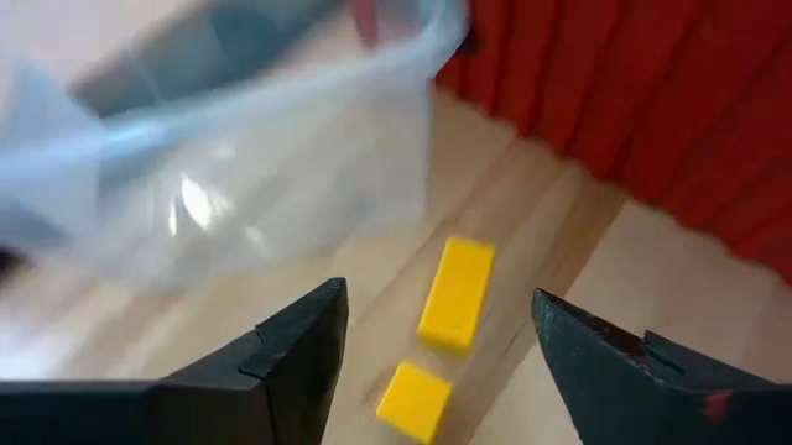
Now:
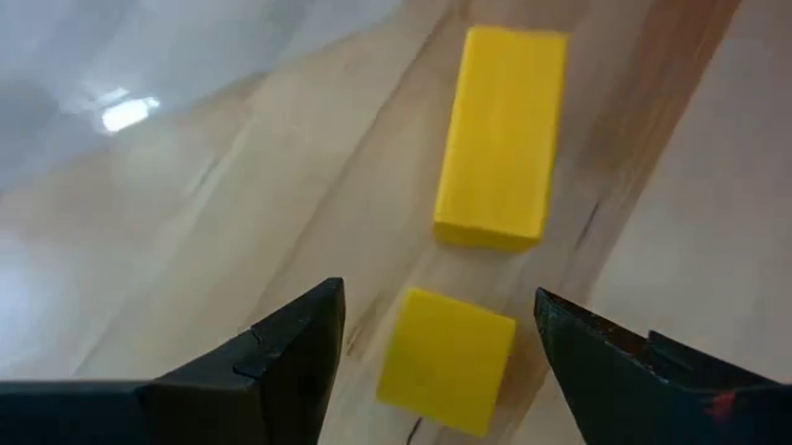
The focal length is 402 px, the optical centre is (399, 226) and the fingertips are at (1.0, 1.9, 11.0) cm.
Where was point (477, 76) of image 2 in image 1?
[448, 263]
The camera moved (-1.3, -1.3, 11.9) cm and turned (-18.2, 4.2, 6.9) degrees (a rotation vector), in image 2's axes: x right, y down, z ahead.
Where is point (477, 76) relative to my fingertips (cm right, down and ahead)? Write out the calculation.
In image 1: (448, 263)
Lens distortion: small
Corrected for the turn = (448, 263) rotated by (18.2, -4.2, -6.9) degrees = (415, 130)
Disparity in x = 415 - 477 = -62 px
Pixels from centre = 415 - 399 = 16 px
Depth = (focal length * move right - pixels from centre * move ahead) / disparity = (402 * (-1.3) - 16 * 11.9) / (-62) = (-522.6 - 190.4) / (-62) = -713 / (-62) = 11.5 cm
Right of the camera = (x - centre x) * depth / focal length = (477 - 399) * 11.5 / 402 = 2.2 cm
Down from the camera = (y - centre y) * depth / focal length = (76 - 226) * 11.5 / 402 = -4.3 cm
Offset = (right, down, depth) - fingertips = (2.2, -4.3, 11.5) - (1.0, 1.9, 11.0) = (1.2, -6.2, 0.5) cm
Would closing now pinch that exact spot? no
